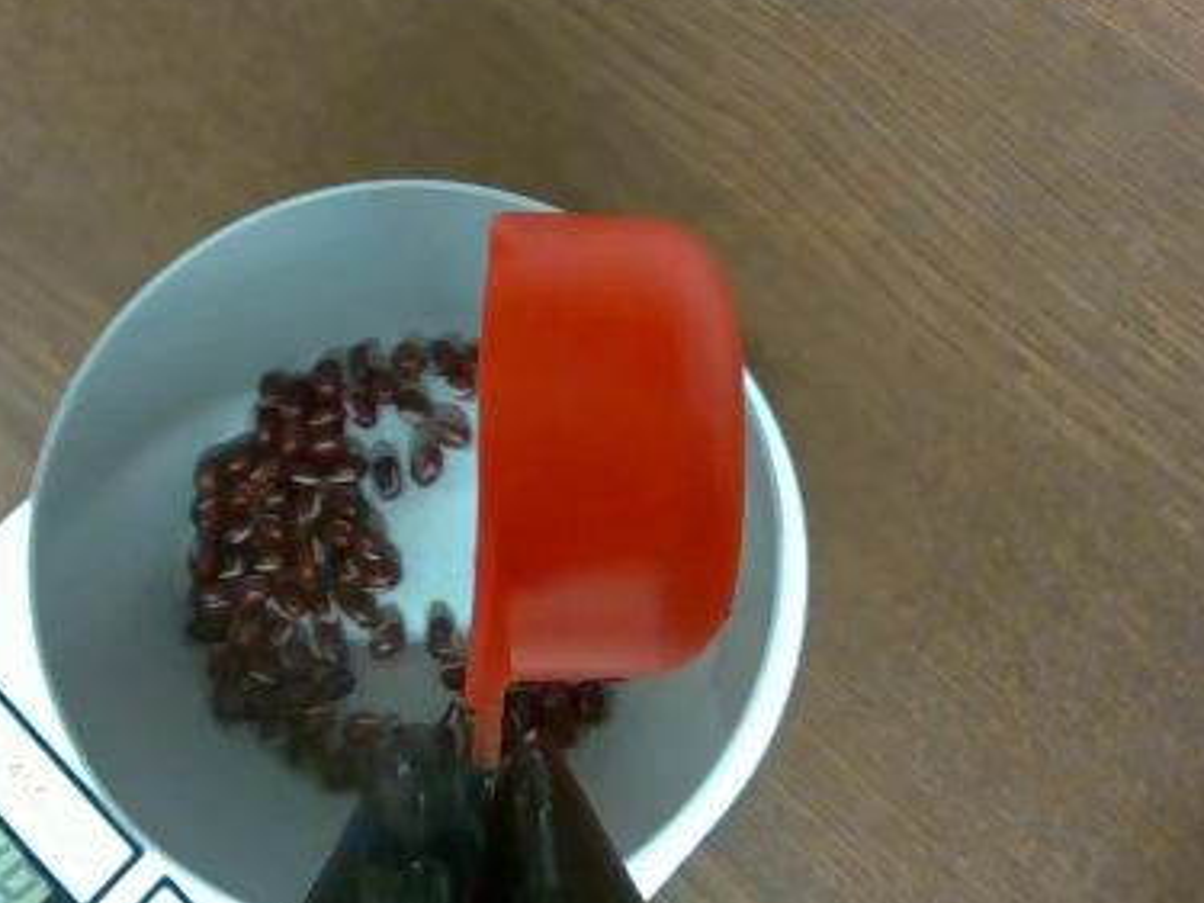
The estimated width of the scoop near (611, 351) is 2.6 centimeters.
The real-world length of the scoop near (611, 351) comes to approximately 4.7 centimeters.
